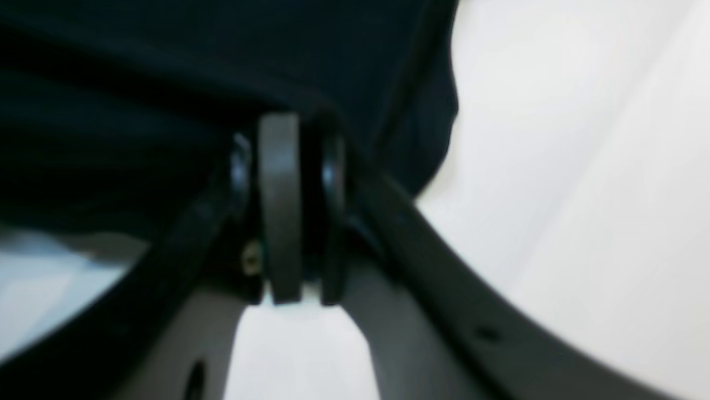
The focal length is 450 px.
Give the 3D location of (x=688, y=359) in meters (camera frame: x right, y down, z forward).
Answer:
(0.204, 0.098, 0.303)

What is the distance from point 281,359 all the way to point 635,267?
0.211m

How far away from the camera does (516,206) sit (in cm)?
24.7

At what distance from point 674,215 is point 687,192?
1.6 cm

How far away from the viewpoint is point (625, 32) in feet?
0.843

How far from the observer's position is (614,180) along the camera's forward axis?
10.49 inches

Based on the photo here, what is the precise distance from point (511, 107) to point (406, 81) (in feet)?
0.239

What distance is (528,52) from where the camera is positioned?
0.238m

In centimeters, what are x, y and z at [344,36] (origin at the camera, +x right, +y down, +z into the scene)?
(-0.5, -6.9, 18.7)

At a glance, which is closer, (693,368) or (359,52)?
(359,52)

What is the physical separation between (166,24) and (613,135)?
0.239 metres

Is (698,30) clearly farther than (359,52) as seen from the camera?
Yes

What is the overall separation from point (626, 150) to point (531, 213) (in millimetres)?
69

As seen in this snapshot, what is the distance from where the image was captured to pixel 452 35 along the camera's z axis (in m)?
0.221

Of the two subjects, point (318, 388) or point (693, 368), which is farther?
point (693, 368)

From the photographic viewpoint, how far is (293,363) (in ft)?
0.711

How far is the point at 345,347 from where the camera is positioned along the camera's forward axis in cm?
22.5

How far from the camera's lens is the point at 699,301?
0.984 ft

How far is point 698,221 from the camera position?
292mm

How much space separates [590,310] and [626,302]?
2.6 cm

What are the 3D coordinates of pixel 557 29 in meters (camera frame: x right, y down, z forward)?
(0.104, -0.089, 0.242)
